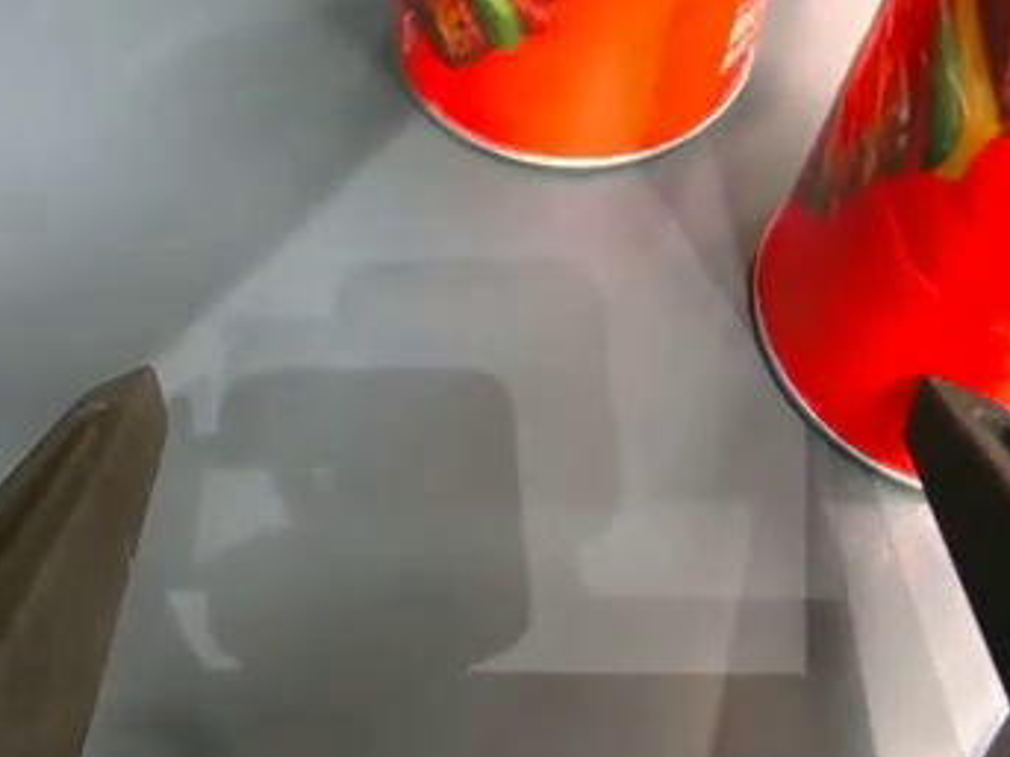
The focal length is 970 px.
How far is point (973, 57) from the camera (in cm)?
9.9
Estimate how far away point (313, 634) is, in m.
0.14
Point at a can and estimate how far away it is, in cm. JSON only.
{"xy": [578, 7], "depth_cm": 14.3}
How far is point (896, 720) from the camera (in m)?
0.13
